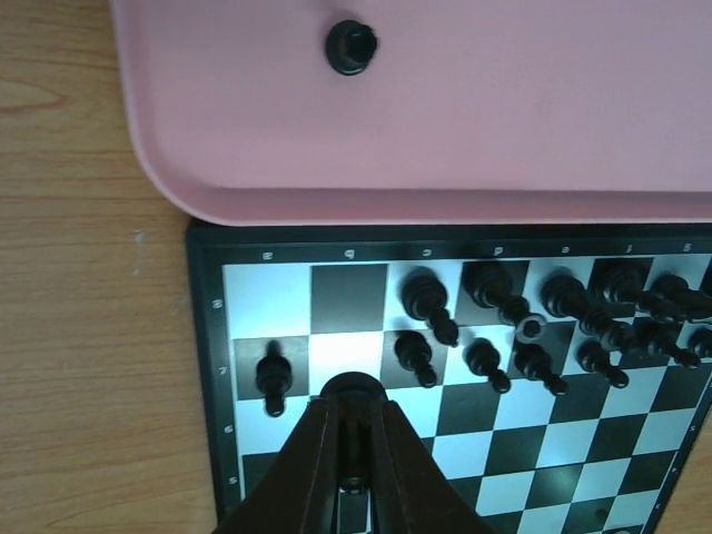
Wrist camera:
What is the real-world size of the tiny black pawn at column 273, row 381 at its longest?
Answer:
30 mm
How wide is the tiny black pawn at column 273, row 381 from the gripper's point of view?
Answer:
15 mm
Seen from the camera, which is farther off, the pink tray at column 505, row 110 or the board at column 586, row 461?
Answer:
The board
